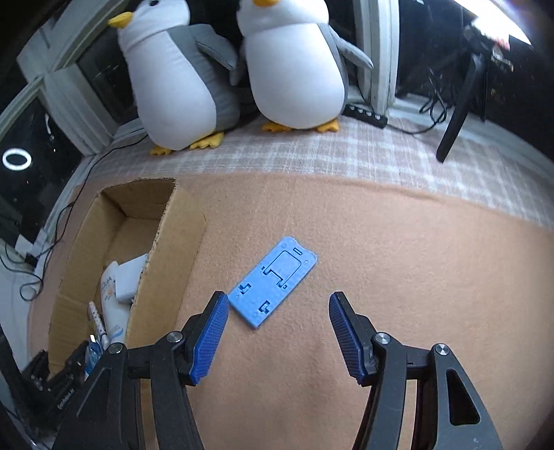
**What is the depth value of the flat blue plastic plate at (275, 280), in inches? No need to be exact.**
Depth: 7 in.

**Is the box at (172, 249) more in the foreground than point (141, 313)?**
nope

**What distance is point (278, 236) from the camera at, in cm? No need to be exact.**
Roughly 19 cm.

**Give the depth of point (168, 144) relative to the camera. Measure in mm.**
278 mm.

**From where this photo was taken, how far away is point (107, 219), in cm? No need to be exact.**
Roughly 22 cm from the viewpoint.

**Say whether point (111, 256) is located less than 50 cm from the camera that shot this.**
yep

